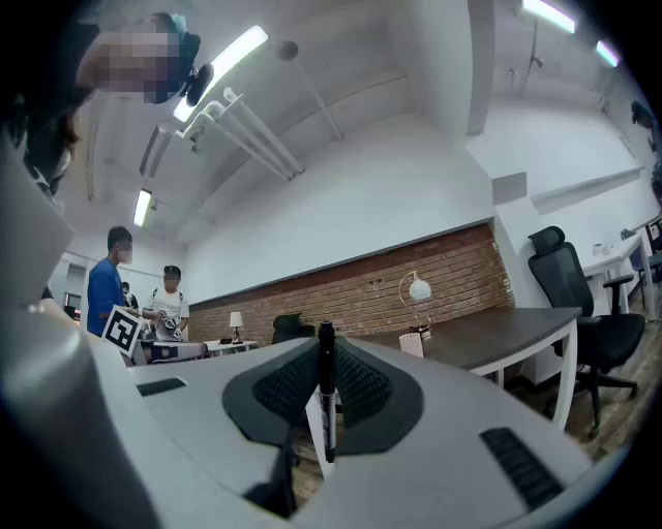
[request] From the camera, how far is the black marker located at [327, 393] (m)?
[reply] 0.10 meters.
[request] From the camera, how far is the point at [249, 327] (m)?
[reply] 1.85 meters.
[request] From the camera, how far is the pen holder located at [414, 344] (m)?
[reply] 0.54 meters.
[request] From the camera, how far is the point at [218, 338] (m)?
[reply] 2.14 meters.
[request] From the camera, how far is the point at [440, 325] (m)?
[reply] 0.92 meters.
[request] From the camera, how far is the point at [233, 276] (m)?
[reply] 2.04 meters.
